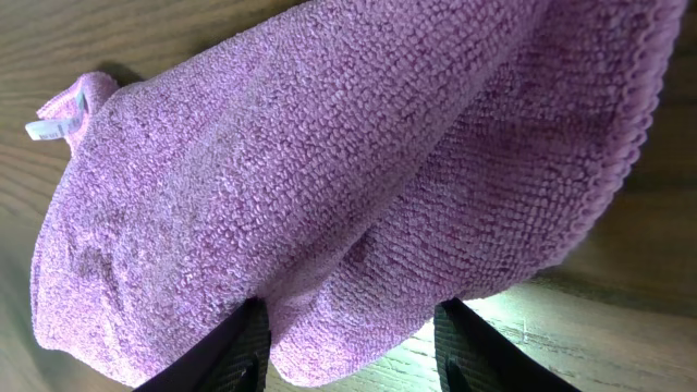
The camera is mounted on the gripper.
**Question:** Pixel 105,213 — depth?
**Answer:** 13.4 centimetres

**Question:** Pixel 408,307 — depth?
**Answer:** 10.0 centimetres

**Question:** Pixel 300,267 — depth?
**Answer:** 9.3 centimetres

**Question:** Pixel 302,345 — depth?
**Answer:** 11.7 centimetres

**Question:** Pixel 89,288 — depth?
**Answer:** 13.5 centimetres

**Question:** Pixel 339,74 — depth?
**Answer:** 8.0 centimetres

